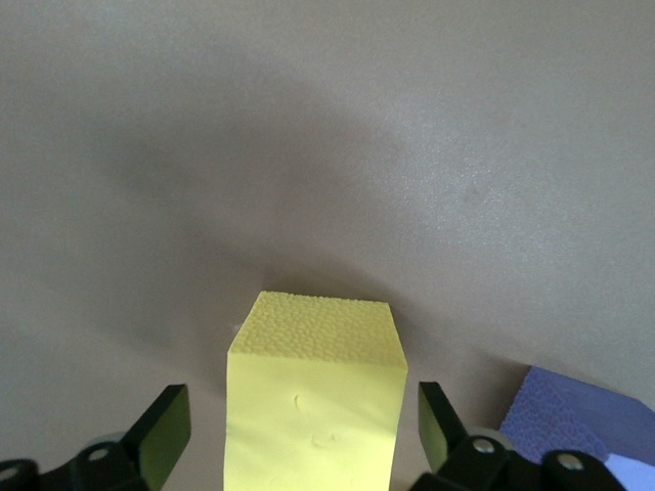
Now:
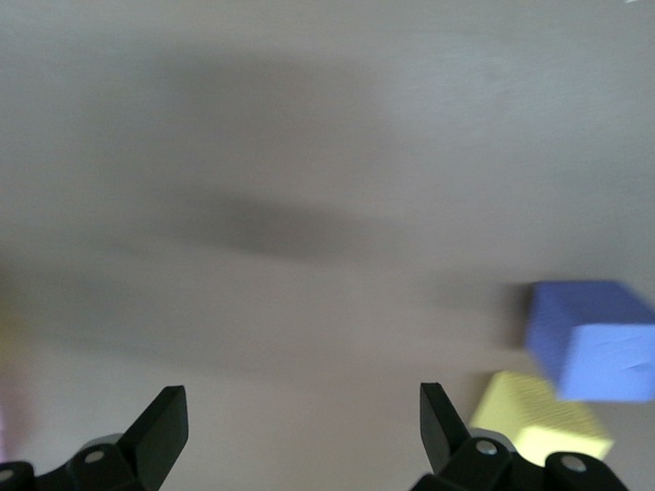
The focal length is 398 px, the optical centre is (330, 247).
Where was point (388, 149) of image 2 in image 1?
[373, 69]
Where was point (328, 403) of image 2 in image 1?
hidden
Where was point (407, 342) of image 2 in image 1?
hidden
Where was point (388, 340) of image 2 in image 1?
hidden
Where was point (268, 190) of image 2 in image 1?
[162, 64]
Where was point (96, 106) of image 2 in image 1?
out of view
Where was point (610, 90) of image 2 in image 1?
out of view
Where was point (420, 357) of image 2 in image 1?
hidden
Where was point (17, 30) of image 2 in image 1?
out of view
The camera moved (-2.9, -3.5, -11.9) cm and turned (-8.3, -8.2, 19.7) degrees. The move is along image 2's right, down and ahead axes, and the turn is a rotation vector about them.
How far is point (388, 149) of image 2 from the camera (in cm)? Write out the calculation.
In image 1: (373, 69)
Lens distortion: small
Without the rotation = (373, 69) rotated by (8.3, 8.2, -19.7) degrees = (357, -23)
Disparity in y = -23 − 149 = -172 px
Pixels from centre = -23 − 247 = -270 px
Depth = (focal length × move down − pixels from centre × move ahead) / disparity = (398 × (-3.5) − (-270) × (-11.9)) / (-172) = (-1393 − 3213) / (-172) = -4606 / (-172) = 26.8 cm
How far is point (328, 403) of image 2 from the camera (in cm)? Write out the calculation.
In image 1: hidden, so can't triangulate
Estimated depth ≈ 35.4 cm
